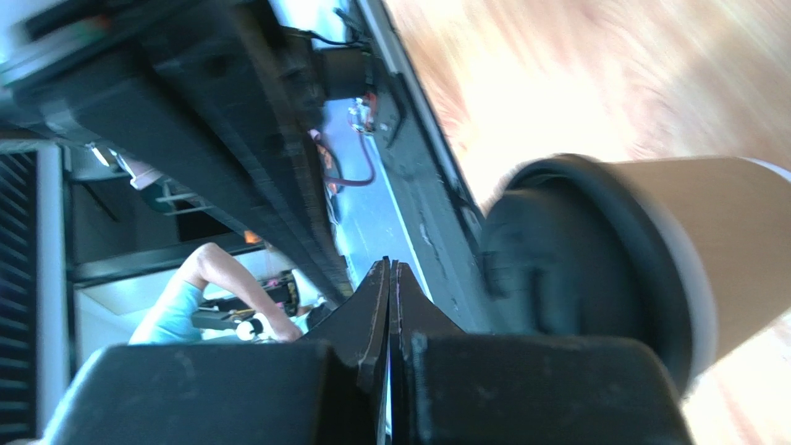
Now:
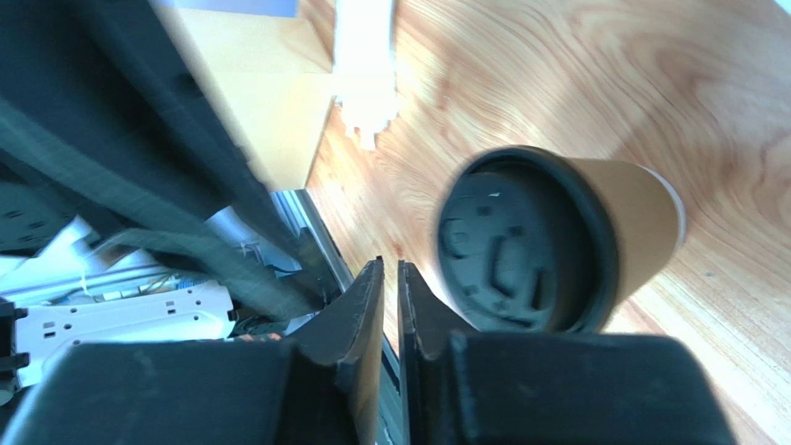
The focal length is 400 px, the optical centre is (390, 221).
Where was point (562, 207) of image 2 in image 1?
moved
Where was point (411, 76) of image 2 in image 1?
out of view
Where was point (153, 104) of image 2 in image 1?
moved
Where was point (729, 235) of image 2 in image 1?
out of view
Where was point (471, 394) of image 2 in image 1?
on the gripper
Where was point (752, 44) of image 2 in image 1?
out of view
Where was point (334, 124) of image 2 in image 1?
out of view
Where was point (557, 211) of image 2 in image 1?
moved
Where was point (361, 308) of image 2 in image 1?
on the gripper
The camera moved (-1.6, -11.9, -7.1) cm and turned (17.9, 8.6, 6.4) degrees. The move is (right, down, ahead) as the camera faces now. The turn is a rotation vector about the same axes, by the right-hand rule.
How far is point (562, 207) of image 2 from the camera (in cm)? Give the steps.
In image 1: it moved, so can't triangulate
Estimated depth ≈ 13.6 cm
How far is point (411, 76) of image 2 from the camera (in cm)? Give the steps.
In image 1: out of view, so can't triangulate
Estimated depth ≈ 35.2 cm
